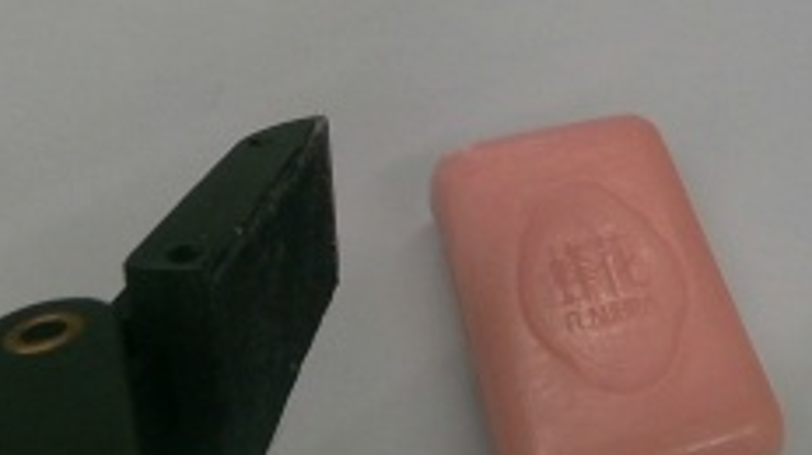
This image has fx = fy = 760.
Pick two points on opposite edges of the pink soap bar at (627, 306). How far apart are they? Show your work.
True span ≈ 5.1 cm
Edge pixels: (473, 351), (722, 280)
Span in pixels = √((722 - 473)² + (351 - 280)²) = 259 px
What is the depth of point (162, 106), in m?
0.197
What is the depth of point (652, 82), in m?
0.210
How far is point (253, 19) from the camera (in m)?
0.214
